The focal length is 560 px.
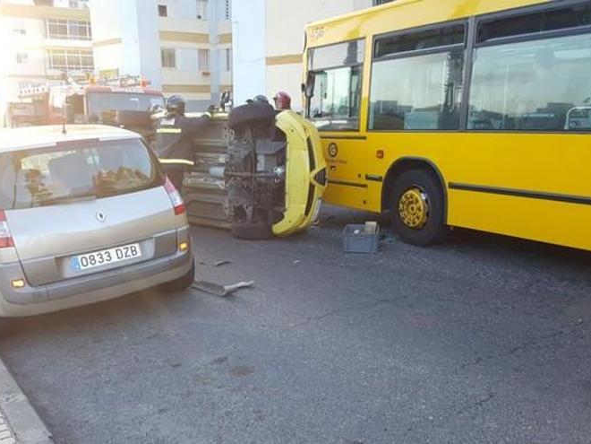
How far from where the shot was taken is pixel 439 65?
6786mm

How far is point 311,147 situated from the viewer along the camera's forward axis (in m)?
7.25

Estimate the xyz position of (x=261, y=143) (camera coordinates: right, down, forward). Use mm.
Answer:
(-449, -1038, 7485)

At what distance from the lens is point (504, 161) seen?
611cm

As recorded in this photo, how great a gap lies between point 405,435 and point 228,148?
5.49 m

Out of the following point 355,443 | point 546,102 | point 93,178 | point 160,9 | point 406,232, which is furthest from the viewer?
point 160,9

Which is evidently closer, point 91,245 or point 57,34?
point 91,245

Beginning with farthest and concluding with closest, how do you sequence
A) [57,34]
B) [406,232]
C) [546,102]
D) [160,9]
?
[57,34], [160,9], [406,232], [546,102]

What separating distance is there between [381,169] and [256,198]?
5.67ft

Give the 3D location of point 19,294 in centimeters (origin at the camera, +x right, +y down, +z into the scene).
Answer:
(-206, 54, 413)

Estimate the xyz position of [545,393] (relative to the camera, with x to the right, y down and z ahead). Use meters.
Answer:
(1.54, 1.05, 3.52)

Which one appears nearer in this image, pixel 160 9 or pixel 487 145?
pixel 487 145

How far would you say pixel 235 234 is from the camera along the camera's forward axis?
7822mm

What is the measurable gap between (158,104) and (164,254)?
9.76 metres

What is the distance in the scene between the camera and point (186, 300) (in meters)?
5.25

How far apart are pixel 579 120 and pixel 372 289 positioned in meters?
2.56

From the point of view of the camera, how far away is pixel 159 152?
845cm

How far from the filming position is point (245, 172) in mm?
7675

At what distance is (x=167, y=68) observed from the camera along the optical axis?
36187 millimetres

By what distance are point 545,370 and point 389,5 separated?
5.24 m

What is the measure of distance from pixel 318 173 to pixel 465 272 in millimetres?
2228

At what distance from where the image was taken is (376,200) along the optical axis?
773 centimetres

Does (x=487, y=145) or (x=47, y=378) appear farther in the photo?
(x=487, y=145)
